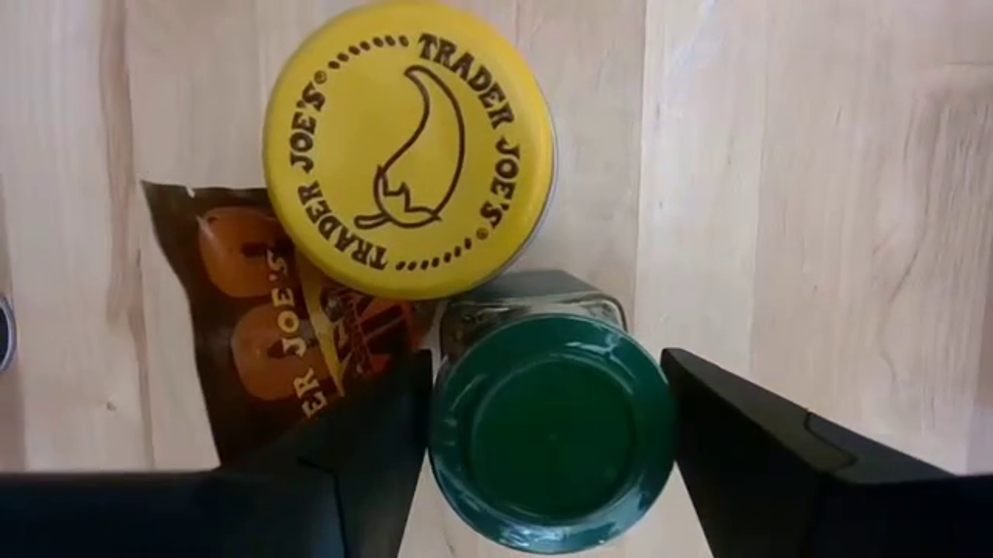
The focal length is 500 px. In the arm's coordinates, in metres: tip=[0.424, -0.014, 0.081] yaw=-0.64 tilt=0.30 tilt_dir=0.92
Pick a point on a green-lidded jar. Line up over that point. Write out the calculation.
Green-lidded jar: pixel (553, 430)
Spot straight below the gripper: (547, 366)
Gap right in the image: about -0.002 m
Gap up in the image: about -0.006 m
Image right, in the arm's axes = (cos(yaw), sin(yaw)) = (cos(-0.64), sin(-0.64)) = (0.802, -0.597)
Image up, in the arm's axes = (-sin(yaw), cos(yaw)) = (0.597, 0.802)
Move = gap right * image right + gap up * image up = -0.002 * (0.802, -0.597) + (-0.006) * (0.597, 0.802) = (-0.005, -0.004) m
New position = tip + move = (0.424, -0.014) + (-0.005, -0.004) = (0.419, -0.018) m
Length of the move = sqrt((-0.005)^2 + (-0.004)^2) = 0.006 m
Lined up to begin with (within 0.02 m)? 0.006 < 0.02, so yes
